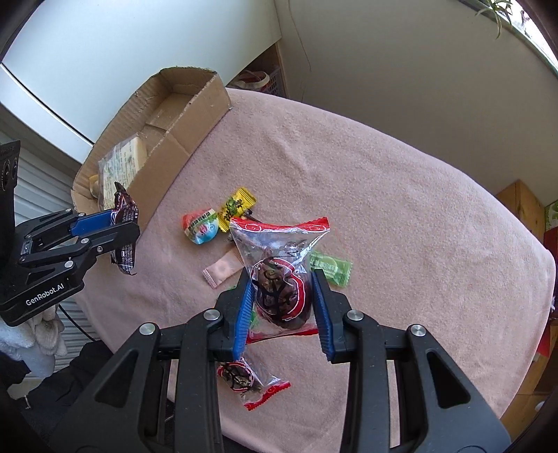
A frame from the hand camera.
Between the surface at [162, 307] and the surface at [268, 76], the more distant from the lens is the surface at [268, 76].
Taking depth into account, the surface at [268, 76] and the surface at [224, 136] are 51.8 centimetres apart.
The surface at [167, 319] sits 20.6 centimetres from the camera.
Taking depth into account, the surface at [167, 319] and the surface at [324, 253] are 18.9 centimetres apart.
